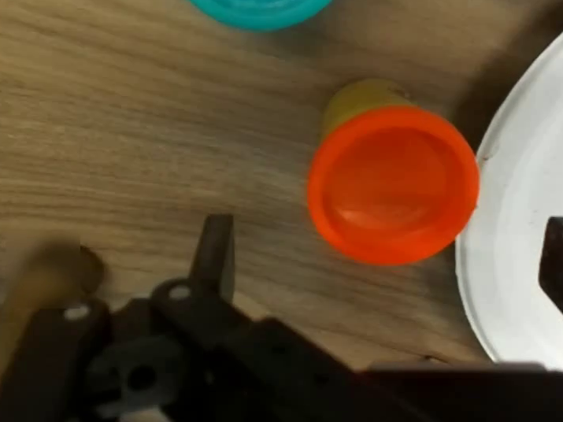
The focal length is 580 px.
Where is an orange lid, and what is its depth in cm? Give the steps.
Location: (393, 183)
Endpoints: (340, 252), (431, 112)
Span in the image = √((431 − 340)² + (252 − 112)²) = 167 px
Real span ≈ 4.8 cm
Distance from the camera = focal length × real span / span in the image = 580 × 4.8 / 167 = 16.7 cm
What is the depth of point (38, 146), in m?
0.226
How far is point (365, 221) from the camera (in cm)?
17.2
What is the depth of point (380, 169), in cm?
16.6
